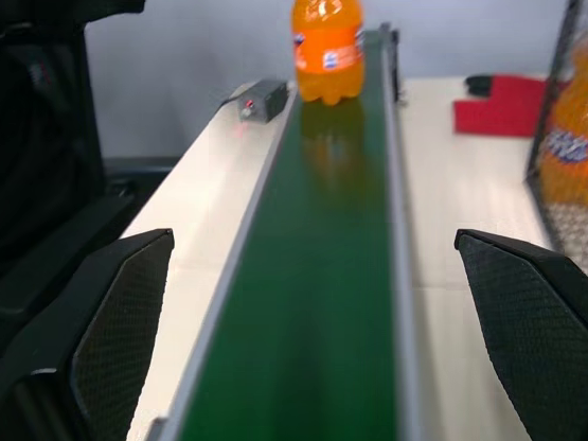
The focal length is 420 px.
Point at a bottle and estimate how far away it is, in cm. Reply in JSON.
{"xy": [326, 30], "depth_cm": 36.1}
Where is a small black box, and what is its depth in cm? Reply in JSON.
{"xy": [263, 99], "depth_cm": 51.2}
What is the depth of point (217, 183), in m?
0.448
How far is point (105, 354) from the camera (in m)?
0.065
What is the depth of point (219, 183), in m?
0.448
